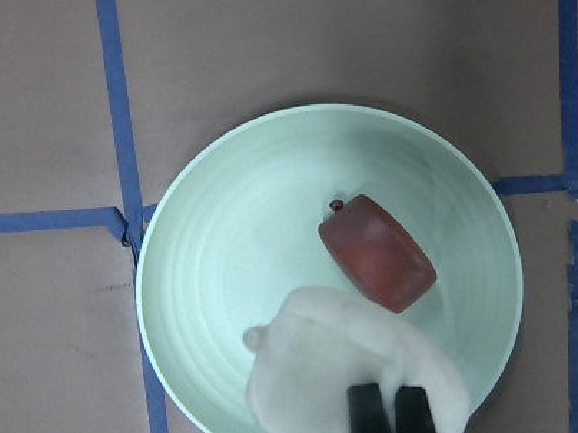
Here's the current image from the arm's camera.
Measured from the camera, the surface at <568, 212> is 35.7 cm away.
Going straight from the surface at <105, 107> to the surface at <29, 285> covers 10.7 cm.
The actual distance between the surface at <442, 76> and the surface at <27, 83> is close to 21.8 cm.
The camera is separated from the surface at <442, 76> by 34.7 cm.
